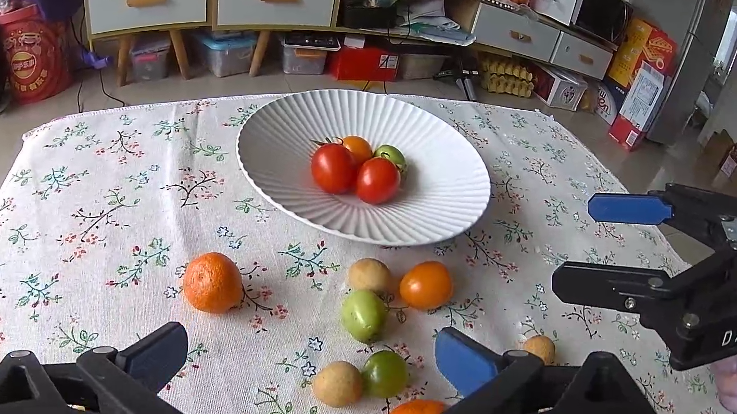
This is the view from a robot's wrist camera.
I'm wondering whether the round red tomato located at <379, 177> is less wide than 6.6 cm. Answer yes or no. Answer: Yes.
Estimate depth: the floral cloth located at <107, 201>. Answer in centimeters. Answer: 28.9 cm.
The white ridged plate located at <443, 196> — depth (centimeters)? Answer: 30.1 cm.
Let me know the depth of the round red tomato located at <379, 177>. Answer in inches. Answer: 11.5 in.
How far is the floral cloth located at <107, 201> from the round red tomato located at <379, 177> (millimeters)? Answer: 221 mm.
